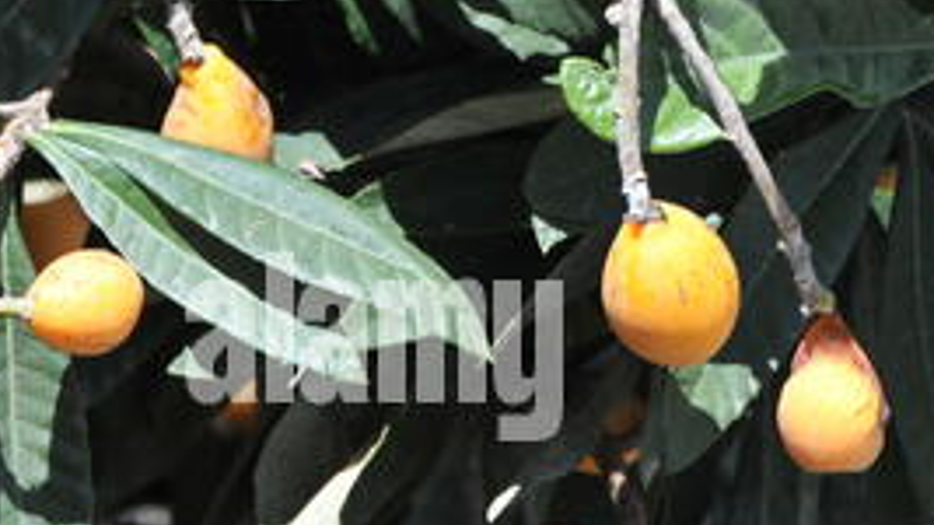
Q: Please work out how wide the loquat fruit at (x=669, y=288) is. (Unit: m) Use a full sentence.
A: Edge to edge, the loquat fruit at (x=669, y=288) spans 0.034 metres.
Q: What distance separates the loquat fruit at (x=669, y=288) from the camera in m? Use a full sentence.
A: The range from the camera to the loquat fruit at (x=669, y=288) is 0.952 metres.
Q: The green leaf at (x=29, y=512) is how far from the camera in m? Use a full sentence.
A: The camera sees the green leaf at (x=29, y=512) at a depth of 1.051 metres.
